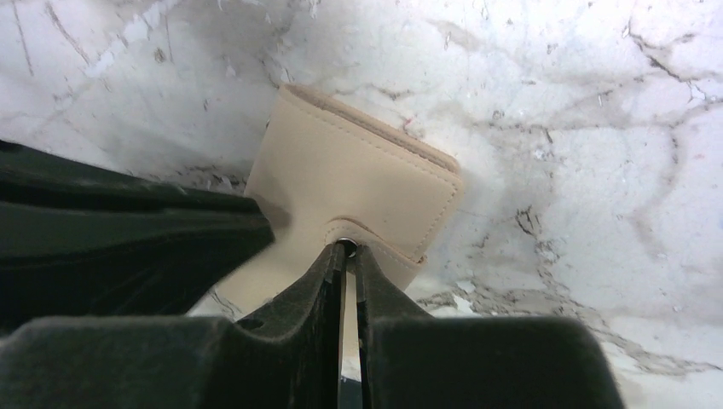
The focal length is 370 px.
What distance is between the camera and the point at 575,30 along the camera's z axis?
121 mm

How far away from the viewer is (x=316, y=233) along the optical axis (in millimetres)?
154

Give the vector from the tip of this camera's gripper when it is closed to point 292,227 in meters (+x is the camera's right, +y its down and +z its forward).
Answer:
(-0.025, -0.010, 0.007)

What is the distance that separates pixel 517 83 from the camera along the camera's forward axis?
0.428 ft

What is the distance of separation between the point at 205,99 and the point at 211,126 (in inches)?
0.45

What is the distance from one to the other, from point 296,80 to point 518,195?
0.099 m

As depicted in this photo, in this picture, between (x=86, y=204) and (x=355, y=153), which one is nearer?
(x=86, y=204)

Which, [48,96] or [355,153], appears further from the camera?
[48,96]

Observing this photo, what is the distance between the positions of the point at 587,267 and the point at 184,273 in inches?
6.20

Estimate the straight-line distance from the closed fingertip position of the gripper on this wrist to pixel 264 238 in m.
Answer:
0.034

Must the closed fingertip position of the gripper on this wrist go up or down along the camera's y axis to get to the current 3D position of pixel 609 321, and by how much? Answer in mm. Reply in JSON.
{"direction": "down", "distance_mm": 33}

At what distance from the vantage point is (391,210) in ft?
0.464

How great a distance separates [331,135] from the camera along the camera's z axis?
13.6 cm

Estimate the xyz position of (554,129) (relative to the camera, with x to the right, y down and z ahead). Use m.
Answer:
(0.070, -0.028, 0.135)

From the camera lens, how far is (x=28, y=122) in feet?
0.574

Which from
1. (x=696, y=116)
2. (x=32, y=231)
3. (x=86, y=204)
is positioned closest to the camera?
(x=32, y=231)

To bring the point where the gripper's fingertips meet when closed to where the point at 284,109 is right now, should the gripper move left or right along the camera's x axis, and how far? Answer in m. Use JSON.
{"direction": "left", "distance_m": 0.024}

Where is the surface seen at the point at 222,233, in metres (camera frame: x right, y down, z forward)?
(-0.047, 0.009, 0.124)

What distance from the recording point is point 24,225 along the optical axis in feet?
0.268

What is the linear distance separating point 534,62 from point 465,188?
0.052 meters

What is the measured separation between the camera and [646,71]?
4.80 inches

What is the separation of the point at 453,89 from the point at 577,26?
44mm

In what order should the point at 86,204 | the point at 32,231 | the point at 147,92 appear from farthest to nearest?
1. the point at 147,92
2. the point at 86,204
3. the point at 32,231

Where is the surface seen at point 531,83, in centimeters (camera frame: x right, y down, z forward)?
(5.9, -4.3, 13.0)

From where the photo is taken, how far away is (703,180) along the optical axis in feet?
0.435

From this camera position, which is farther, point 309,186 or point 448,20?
point 309,186

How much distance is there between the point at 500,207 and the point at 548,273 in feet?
0.127
